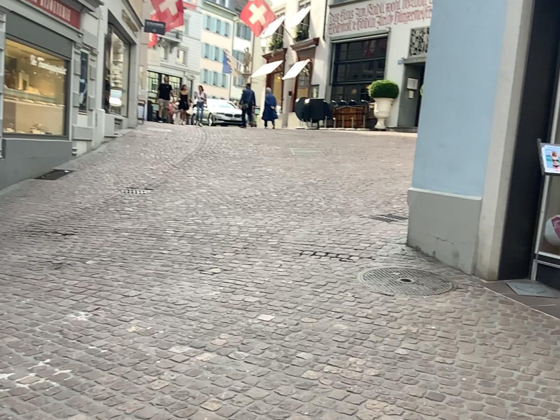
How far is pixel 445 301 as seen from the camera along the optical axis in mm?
4829

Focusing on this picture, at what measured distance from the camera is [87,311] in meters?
4.43

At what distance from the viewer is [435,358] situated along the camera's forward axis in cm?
370

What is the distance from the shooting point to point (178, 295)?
477 cm

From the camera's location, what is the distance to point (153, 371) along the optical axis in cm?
344

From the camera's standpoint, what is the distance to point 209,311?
444 cm

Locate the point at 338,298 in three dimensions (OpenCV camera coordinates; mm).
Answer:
(422, 641, 4783)

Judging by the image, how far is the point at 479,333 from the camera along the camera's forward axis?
13.7 ft

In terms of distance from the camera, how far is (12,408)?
3001mm

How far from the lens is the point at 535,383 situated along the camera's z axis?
3.39 metres
